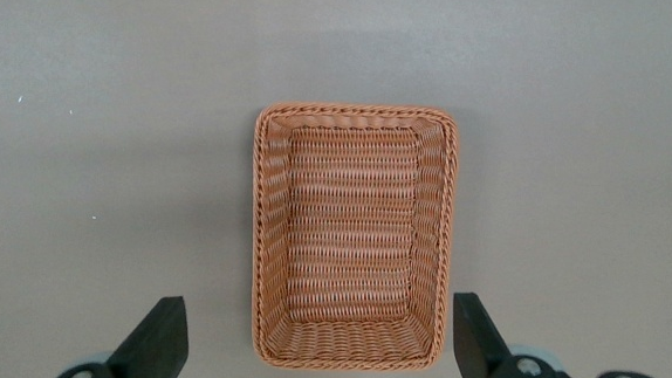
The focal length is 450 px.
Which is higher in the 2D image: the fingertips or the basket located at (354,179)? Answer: The basket located at (354,179)
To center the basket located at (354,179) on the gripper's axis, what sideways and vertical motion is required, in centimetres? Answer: right: 2.0, down: 4.7
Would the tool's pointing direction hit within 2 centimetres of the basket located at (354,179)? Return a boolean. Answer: False
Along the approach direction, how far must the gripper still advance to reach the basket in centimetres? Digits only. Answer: 43.7
